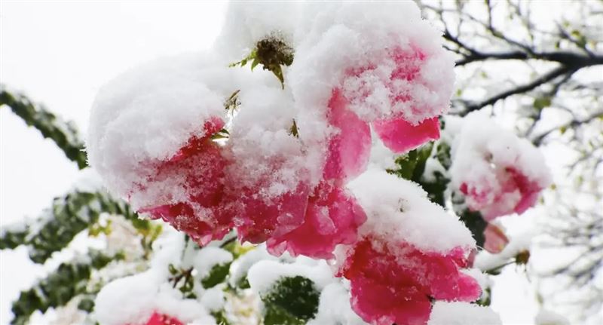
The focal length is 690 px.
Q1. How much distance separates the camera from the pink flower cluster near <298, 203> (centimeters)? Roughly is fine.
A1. 26 cm

